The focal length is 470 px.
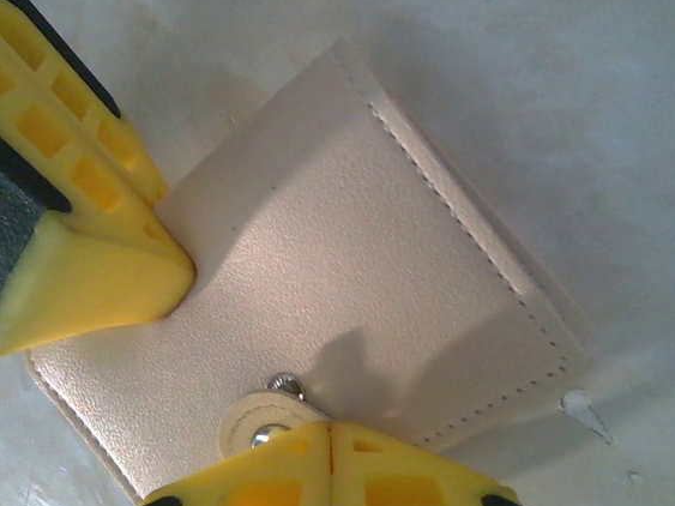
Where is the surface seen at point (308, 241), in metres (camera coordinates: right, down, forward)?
(-0.005, -0.002, 0.090)

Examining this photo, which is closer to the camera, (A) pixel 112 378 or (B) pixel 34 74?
(B) pixel 34 74

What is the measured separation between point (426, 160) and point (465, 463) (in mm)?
65

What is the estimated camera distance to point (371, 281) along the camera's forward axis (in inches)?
3.43

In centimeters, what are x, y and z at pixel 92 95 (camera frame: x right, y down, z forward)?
(-5.2, -3.4, 9.9)

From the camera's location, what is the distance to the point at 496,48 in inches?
3.94

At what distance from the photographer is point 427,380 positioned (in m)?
0.088

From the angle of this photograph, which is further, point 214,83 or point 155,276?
point 214,83

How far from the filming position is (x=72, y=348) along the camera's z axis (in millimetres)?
112

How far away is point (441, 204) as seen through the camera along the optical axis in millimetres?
81

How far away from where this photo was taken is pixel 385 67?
0.109 meters

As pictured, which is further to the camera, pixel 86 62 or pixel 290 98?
pixel 86 62

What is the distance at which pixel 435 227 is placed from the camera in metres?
0.082

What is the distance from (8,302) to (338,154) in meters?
0.060

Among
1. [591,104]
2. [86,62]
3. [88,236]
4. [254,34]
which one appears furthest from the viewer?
[86,62]

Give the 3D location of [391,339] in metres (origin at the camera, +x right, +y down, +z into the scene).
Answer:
(0.010, 0.016, 0.088)

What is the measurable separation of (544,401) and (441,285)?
36 mm

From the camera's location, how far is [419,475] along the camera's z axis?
0.069 meters

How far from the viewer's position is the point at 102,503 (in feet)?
0.457

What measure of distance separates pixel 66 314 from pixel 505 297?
77 mm

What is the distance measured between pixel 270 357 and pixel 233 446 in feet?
0.070

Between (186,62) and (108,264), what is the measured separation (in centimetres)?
7.4

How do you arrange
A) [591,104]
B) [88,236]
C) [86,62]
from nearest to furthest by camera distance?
[88,236] → [591,104] → [86,62]
